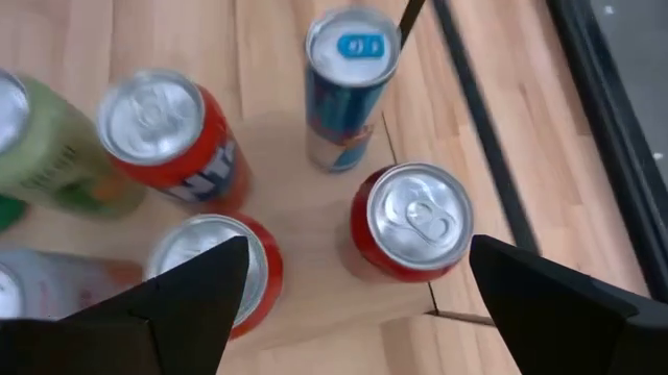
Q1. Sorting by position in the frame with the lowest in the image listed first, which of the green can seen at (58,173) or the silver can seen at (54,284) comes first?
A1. The silver can.

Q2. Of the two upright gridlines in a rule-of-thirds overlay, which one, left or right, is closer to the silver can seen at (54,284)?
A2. Left.

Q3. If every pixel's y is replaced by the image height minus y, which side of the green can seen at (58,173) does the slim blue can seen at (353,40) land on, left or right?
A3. Right.

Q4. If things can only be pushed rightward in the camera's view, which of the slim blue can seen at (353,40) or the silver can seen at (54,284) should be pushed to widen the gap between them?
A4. The slim blue can.

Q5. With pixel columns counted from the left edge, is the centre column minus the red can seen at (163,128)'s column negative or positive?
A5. Positive.

